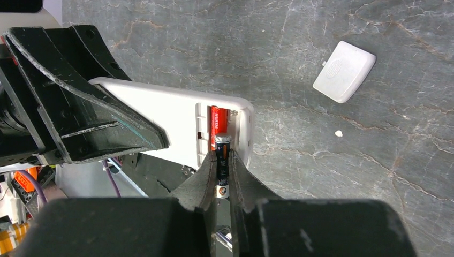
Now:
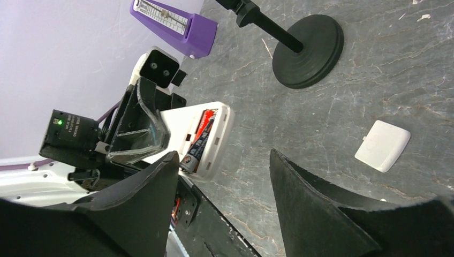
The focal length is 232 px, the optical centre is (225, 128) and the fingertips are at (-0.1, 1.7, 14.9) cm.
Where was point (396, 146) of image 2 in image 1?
[358, 74]
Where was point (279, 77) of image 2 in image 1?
out of view
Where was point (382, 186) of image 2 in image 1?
[339, 118]
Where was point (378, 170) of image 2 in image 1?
[337, 101]
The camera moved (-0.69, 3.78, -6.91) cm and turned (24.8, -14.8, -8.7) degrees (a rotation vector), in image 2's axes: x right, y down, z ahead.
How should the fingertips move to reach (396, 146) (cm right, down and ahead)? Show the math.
Match in image 1: (358, 74)
Lens distortion: small
With the camera's turn undone = (358, 74) rotated by (-24.8, 14.8, 8.7) degrees = (457, 207)
Shift in x = 457 - 396 = 61 px
Pixels from centre = 457 - 225 = 232 px
Depth = (focal length * move right - pixels from centre * move ahead) / shift = (232 * (-0.69) - 232 * (-6.91)) / 61 = (-160.08 - (-1603.12)) / 61 = 1443.04 / 61 = 23.7 cm
Right of the camera = (x - centre x) * depth / focal length = (396 - 225) * 23.7 / 232 = 17.5 cm
Down from the camera = (y - centre y) * depth / focal length = (146 - 128) * 23.7 / 232 = 1.8 cm
Offset = (right, down, depth) - fingertips = (17.5, 1.8, 23.7) - (-0.1, 1.7, 14.9) = (17.6, 0.1, 8.8) cm
Between the fingers? no
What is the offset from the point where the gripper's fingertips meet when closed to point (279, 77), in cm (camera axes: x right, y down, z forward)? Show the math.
Match in image 1: out of view, so can't triangulate
Depth ~ 36.9 cm
Right of the camera = (x - centre x) * depth / focal length = (279 - 225) * 36.9 / 232 = 8.6 cm
Down from the camera = (y - centre y) * depth / focal length = (77 - 128) * 36.9 / 232 = -8.1 cm
Offset = (right, down, depth) - fingertips = (8.6, -8.1, 36.9) - (-0.1, 1.7, 14.9) = (8.7, -9.8, 22.0) cm
Between the fingers? no
